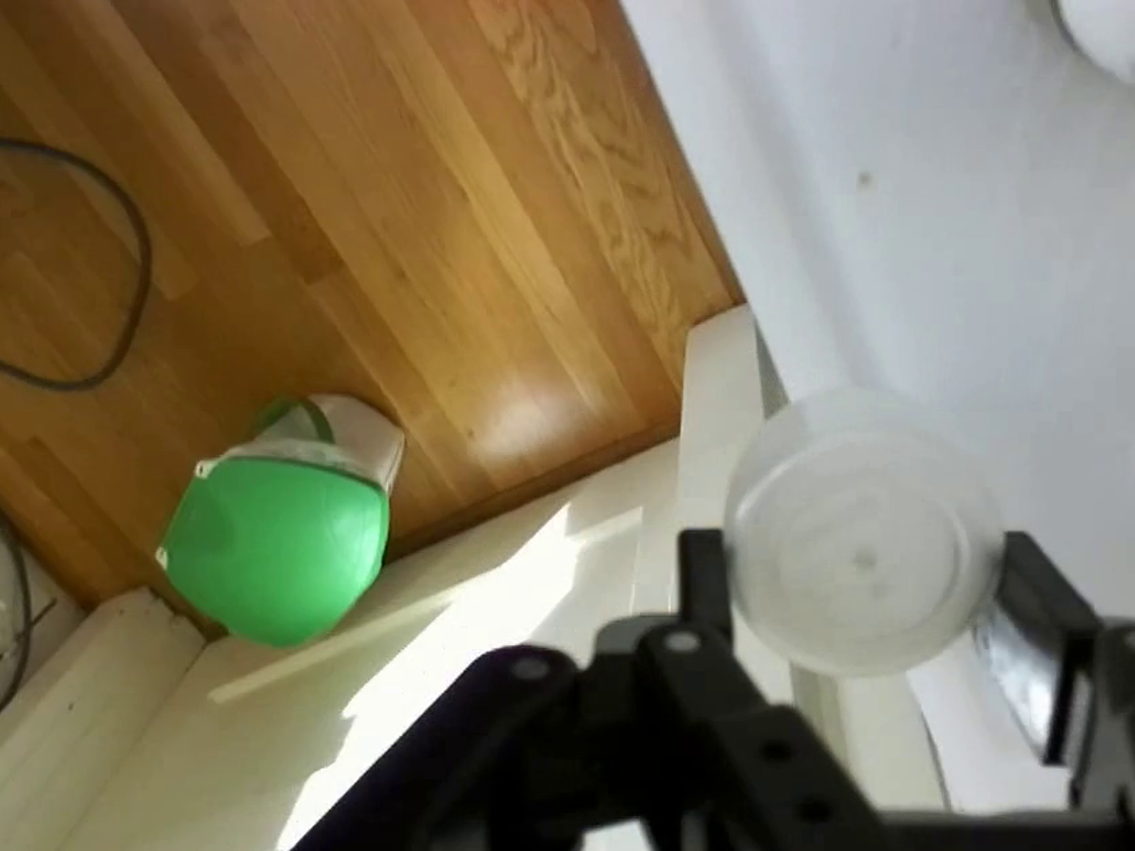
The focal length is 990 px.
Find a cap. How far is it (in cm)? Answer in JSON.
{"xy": [863, 541], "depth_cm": 15.6}
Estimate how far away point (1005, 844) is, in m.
0.093
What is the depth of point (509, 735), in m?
0.105
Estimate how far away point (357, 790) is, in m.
0.097
